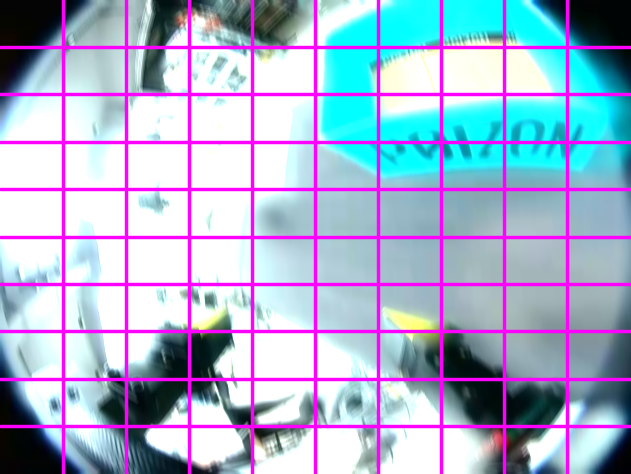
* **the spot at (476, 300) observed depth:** 22 centimeters
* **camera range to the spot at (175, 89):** 329 centimeters
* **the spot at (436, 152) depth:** 23 centimeters
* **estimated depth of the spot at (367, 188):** 38 centimeters
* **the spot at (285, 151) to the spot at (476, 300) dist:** 62 centimeters
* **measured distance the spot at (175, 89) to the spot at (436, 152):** 579 centimeters
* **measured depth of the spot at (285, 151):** 61 centimeters
